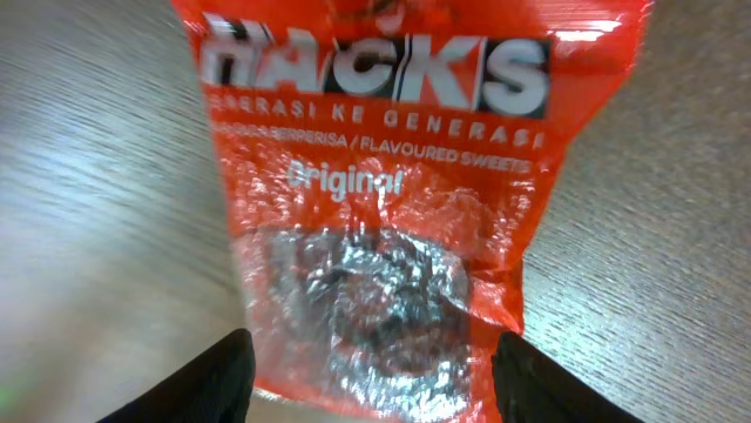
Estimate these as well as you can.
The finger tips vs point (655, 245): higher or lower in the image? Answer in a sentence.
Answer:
The finger tips are lower in the image.
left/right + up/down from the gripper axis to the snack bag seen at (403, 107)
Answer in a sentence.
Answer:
Move the gripper 0.8 cm to the right and 5.3 cm up.
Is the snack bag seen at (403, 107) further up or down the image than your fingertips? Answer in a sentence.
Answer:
In the image, the snack bag seen at (403, 107) appears further up.
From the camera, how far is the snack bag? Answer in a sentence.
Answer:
The camera is 10.5 cm from the snack bag.
